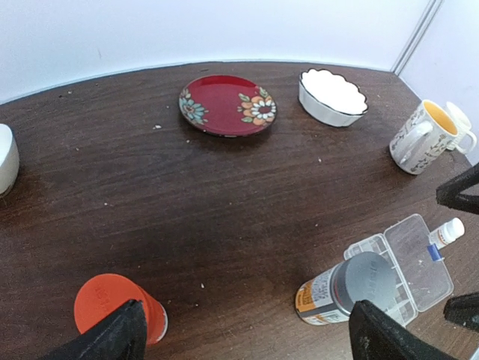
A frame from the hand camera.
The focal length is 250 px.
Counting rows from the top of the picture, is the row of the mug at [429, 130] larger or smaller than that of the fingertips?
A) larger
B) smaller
B) smaller
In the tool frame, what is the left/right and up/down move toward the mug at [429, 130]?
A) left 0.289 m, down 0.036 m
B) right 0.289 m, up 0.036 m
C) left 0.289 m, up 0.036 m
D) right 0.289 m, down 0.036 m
B) right 0.289 m, up 0.036 m
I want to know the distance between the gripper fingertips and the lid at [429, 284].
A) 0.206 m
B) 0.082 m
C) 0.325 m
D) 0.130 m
C) 0.325 m
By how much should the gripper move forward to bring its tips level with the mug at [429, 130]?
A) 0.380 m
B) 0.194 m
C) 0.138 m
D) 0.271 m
D) 0.271 m
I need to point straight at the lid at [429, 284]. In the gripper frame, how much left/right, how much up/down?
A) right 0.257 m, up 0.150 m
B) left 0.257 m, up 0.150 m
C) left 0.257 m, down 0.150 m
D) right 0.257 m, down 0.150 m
D) right 0.257 m, down 0.150 m
